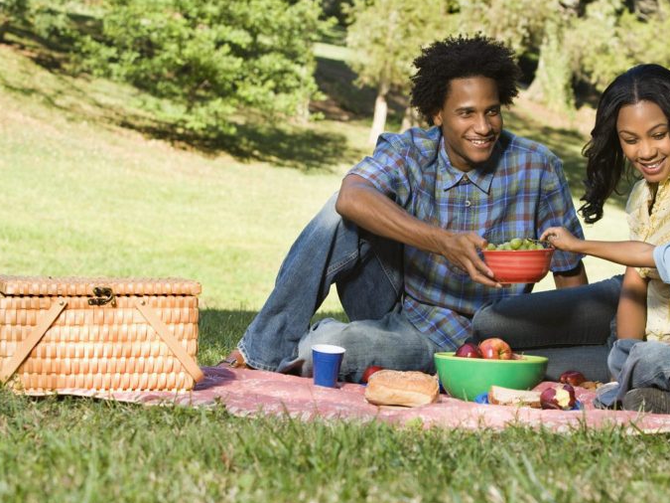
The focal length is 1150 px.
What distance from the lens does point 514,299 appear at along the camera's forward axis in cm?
511

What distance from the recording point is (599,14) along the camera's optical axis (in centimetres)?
2986

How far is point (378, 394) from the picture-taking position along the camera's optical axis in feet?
14.4

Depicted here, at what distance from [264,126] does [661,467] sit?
986 inches

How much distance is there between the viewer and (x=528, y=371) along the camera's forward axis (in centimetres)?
466

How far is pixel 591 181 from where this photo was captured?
17.2 ft

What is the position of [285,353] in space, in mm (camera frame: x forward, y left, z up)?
(5253, 225, -462)

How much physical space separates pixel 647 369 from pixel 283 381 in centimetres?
154

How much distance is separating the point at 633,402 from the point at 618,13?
117ft

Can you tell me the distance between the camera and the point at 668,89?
15.3ft

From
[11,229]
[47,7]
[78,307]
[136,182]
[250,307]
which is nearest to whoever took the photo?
[78,307]

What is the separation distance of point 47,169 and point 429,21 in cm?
967

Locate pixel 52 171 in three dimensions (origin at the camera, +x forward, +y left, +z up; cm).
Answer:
(1955, 477, 135)

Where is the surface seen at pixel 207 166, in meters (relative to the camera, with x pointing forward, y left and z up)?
(22.66, 2.49, 1.67)

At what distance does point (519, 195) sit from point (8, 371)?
241cm

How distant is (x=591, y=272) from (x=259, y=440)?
1624cm

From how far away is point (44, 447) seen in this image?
131 inches

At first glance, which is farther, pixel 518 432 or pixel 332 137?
pixel 332 137

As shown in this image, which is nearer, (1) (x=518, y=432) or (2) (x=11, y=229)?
(1) (x=518, y=432)

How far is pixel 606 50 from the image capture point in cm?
2951

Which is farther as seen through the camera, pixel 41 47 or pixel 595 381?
pixel 41 47

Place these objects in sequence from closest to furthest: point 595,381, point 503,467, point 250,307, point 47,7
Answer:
point 503,467 < point 595,381 < point 250,307 < point 47,7

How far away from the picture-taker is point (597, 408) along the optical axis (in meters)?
4.50
